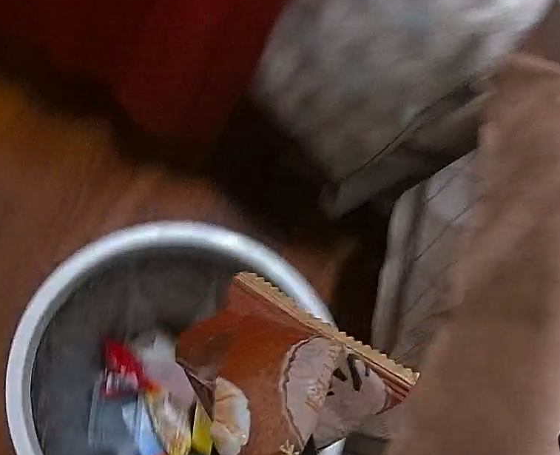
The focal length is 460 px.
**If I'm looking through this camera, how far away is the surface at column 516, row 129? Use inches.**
16.2 inches

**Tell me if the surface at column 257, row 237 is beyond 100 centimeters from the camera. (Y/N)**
N

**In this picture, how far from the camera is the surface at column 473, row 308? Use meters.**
0.314 meters

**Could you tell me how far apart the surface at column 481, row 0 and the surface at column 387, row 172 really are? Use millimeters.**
279 millimeters

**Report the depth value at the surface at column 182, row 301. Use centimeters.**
41.7 centimeters

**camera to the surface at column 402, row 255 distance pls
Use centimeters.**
49.4 centimeters

